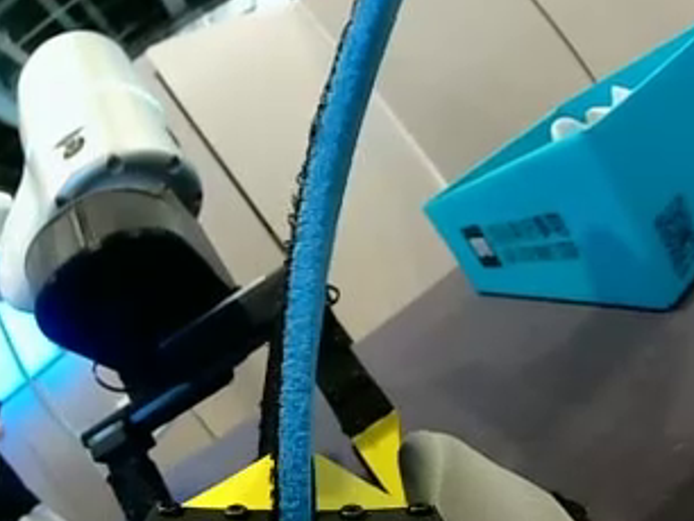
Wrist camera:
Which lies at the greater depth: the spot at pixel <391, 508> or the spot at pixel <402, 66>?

the spot at pixel <402, 66>

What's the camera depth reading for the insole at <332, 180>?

around 8.1 cm

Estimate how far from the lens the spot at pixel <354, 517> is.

around 8.0 cm

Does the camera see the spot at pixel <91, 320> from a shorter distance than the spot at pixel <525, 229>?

yes

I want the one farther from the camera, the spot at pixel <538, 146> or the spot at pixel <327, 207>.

the spot at pixel <538, 146>

